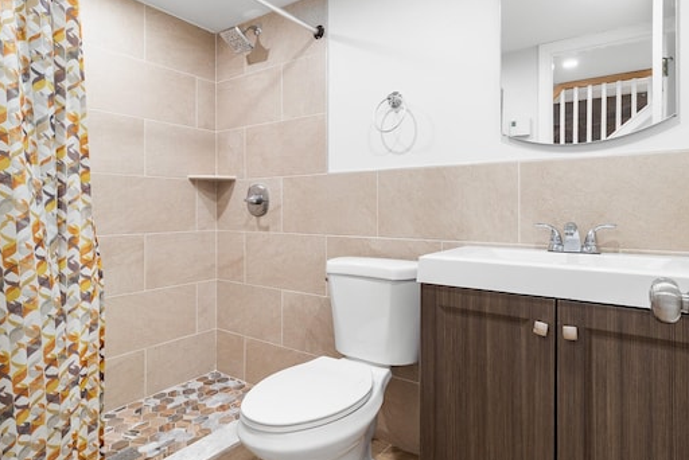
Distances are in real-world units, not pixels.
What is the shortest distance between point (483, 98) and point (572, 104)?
315mm

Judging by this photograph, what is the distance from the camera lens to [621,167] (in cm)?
136

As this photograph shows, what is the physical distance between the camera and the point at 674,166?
1280 millimetres

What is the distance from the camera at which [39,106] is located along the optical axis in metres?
1.09

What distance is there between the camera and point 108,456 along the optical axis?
1.73 meters

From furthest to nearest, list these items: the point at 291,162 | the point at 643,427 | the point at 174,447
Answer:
the point at 291,162
the point at 174,447
the point at 643,427

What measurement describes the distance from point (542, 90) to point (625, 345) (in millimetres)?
947

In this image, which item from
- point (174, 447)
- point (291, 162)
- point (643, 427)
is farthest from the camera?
point (291, 162)

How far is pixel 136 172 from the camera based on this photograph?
216 centimetres

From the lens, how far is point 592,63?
1.44 metres

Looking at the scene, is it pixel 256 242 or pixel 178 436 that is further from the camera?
pixel 256 242

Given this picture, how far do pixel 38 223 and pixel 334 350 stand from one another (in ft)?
4.48

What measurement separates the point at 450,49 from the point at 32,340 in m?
1.70

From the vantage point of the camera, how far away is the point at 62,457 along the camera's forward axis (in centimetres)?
116

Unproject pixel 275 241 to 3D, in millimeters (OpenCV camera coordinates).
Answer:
(-377, 60, 2263)

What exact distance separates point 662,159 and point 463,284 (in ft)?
2.48

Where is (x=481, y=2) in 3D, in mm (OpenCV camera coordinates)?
(538, -900, 1602)

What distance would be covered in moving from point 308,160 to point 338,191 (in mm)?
249

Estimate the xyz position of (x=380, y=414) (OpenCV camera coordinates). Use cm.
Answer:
(16, 85, 193)

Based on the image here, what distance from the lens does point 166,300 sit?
2310 mm

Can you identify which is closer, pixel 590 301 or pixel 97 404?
pixel 590 301

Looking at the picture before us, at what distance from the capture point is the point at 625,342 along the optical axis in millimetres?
1023

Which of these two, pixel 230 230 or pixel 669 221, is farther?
pixel 230 230
